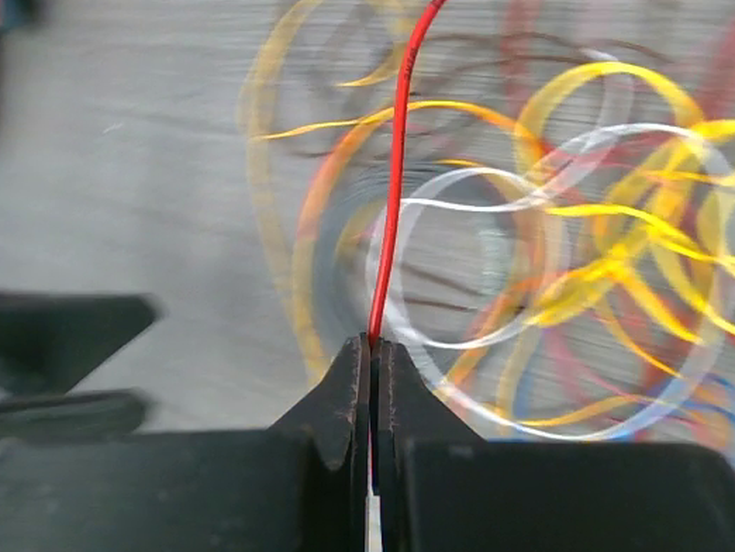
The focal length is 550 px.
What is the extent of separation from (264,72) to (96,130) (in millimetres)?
155

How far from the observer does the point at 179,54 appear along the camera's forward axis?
1.224 ft

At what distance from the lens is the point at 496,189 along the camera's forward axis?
0.273 metres

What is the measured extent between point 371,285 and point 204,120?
16.1cm

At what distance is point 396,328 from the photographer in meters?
0.301

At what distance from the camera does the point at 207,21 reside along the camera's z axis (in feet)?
1.185

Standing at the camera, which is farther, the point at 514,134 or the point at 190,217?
the point at 190,217

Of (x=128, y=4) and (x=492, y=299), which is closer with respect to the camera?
(x=492, y=299)

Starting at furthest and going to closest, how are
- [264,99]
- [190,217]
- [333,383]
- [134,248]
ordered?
1. [134,248]
2. [190,217]
3. [264,99]
4. [333,383]

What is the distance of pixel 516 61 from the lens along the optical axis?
26.8 centimetres

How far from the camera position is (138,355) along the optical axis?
40.0cm

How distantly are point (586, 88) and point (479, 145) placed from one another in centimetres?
5.6

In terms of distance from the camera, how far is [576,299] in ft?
0.840

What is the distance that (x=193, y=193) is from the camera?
370 mm

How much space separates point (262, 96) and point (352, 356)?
25.8 centimetres

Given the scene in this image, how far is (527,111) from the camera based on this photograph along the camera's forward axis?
26.5 cm

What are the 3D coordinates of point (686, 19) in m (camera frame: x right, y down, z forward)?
(0.138, -0.111, 0.233)

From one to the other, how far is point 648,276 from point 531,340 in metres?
0.061

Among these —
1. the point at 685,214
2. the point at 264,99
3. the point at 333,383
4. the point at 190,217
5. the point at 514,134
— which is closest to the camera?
the point at 333,383

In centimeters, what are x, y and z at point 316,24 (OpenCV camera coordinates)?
(-3.0, -14.6, 32.3)

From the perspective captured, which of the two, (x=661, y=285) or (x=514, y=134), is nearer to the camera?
(x=661, y=285)

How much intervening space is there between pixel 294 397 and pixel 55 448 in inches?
12.16

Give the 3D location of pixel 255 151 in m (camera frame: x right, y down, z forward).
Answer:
(-0.069, -0.077, 0.345)
